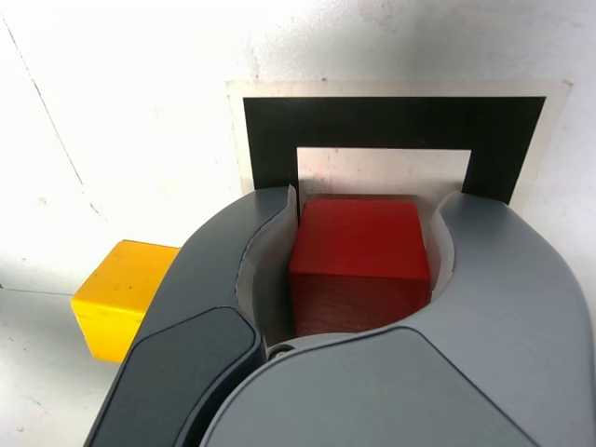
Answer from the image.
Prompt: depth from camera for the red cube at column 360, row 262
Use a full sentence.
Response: The photo places the red cube at column 360, row 262 at a depth of 0.109 m.

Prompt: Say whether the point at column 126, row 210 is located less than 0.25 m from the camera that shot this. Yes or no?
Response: yes

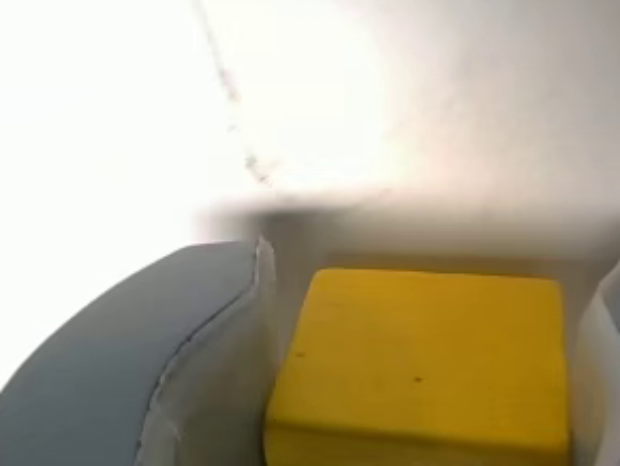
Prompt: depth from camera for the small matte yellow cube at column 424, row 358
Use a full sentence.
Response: The photo places the small matte yellow cube at column 424, row 358 at a depth of 0.120 m.

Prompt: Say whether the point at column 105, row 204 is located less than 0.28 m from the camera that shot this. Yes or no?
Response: yes

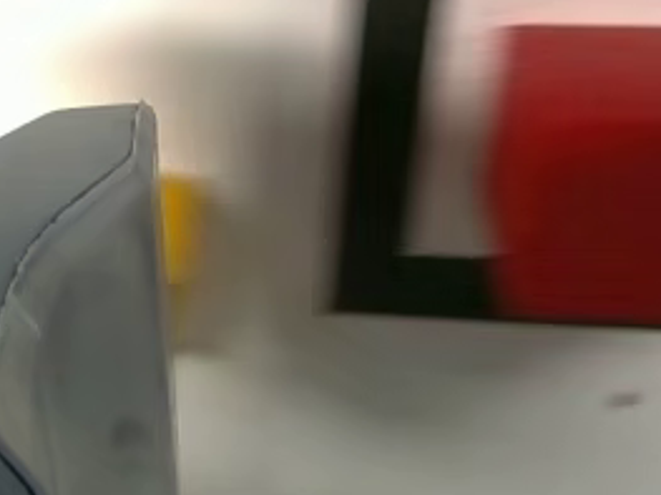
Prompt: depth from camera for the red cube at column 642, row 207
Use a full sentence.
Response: The photo places the red cube at column 642, row 207 at a depth of 0.168 m.

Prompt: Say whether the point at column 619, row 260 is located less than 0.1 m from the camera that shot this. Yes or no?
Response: no

